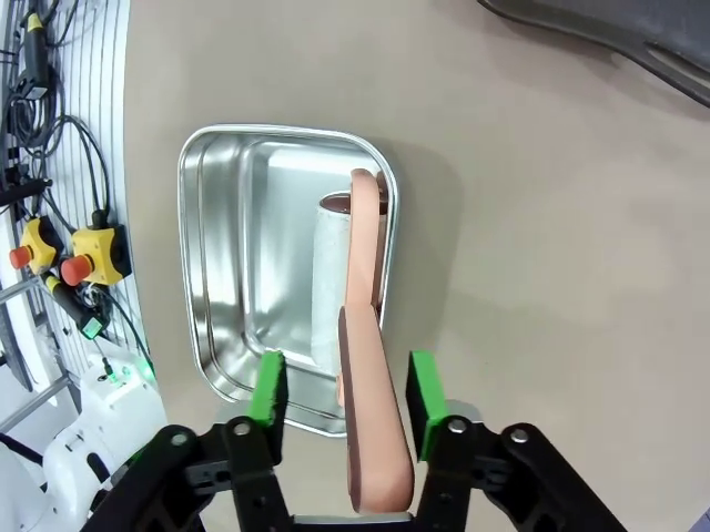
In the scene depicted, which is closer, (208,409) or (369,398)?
(369,398)

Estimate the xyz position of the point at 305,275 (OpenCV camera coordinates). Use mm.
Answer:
(-35, 2, 272)

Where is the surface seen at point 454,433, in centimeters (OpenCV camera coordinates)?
(2.6, 4.3, 10.0)

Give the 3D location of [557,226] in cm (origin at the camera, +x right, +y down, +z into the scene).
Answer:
(11.3, -2.6, 20.8)

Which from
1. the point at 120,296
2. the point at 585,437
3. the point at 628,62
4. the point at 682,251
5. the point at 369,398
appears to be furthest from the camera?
the point at 120,296

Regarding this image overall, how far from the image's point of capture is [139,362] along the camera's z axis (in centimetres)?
60.9

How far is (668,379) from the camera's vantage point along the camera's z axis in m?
0.211

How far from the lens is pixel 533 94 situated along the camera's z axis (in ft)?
0.613

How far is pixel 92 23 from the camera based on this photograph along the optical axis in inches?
16.44

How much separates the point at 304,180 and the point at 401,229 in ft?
0.224

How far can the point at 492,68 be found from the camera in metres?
0.189

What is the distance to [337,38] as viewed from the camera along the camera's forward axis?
8.23 inches

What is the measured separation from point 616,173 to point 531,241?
6.4 cm

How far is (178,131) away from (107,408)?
20.33 inches

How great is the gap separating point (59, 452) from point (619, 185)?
2.422 ft

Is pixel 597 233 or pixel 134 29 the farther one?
pixel 134 29

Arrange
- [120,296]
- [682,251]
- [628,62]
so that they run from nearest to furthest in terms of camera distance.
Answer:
[628,62]
[682,251]
[120,296]

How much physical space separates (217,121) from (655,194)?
28.0 centimetres

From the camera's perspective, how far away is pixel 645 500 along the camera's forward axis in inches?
9.73

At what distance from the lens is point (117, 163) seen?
19.13 inches

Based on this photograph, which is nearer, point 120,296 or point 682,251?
point 682,251

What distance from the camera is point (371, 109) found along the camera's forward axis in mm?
219

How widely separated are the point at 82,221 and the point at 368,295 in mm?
594
